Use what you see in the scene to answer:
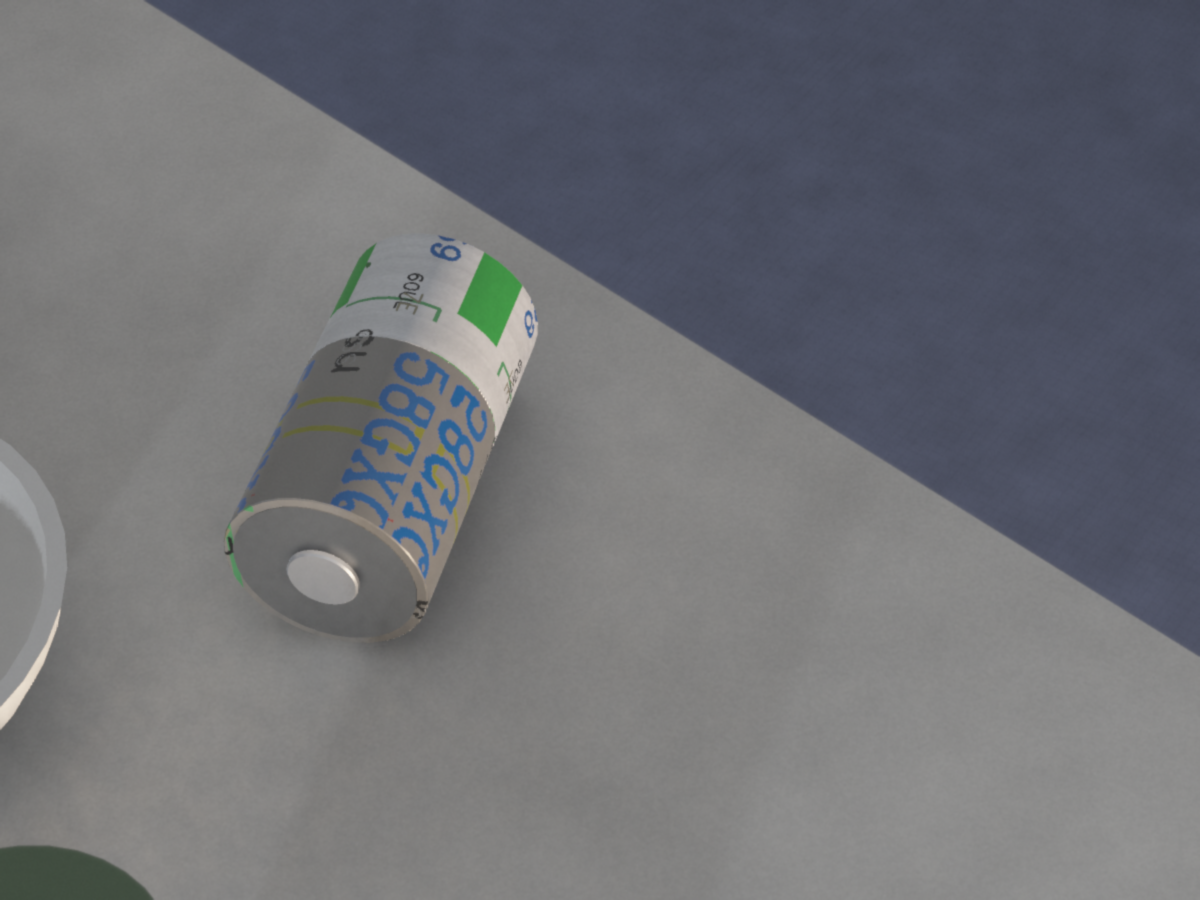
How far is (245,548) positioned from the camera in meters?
0.39

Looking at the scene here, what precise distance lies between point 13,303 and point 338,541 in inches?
4.25

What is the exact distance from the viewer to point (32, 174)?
484 mm

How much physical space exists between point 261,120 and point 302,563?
133 mm

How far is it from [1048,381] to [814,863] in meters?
1.93

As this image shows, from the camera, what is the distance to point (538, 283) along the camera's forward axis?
458mm

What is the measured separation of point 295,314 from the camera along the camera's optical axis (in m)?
0.46

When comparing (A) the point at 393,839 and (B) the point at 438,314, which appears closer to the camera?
(A) the point at 393,839

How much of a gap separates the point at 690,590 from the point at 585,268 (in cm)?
198.5

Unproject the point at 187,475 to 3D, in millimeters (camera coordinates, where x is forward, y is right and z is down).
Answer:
(429, -69, 4)

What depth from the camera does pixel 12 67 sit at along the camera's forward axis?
0.51m

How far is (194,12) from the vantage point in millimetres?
2675

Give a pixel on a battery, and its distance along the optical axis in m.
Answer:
(384, 440), 0.389 m

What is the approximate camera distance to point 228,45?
263.4 centimetres

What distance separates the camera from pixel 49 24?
0.52 metres

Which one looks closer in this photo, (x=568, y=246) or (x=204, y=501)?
(x=204, y=501)

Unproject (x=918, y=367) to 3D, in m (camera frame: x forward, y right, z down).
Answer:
(2.280, 0.284, -0.074)

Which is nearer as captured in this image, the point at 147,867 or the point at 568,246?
the point at 147,867
